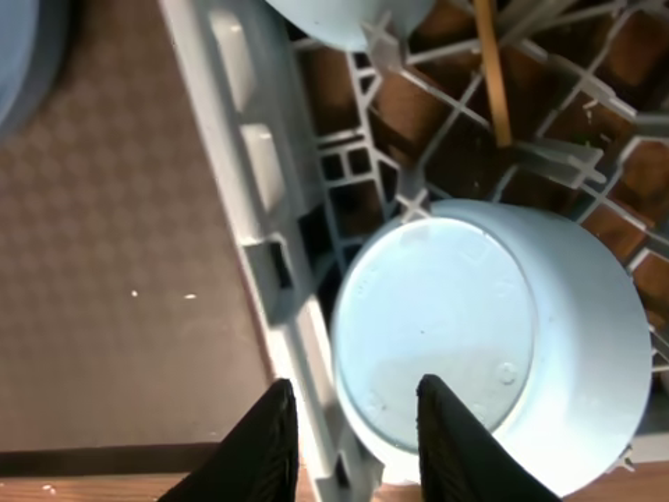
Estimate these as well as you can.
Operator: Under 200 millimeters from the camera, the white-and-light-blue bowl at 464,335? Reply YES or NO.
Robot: YES
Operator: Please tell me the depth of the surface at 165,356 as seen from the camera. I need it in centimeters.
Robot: 28.4
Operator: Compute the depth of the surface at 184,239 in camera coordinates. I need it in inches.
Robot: 10.1
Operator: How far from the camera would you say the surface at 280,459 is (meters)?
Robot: 0.076
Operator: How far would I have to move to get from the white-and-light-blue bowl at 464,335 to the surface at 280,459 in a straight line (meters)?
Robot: 0.084
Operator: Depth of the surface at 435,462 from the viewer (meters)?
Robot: 0.078
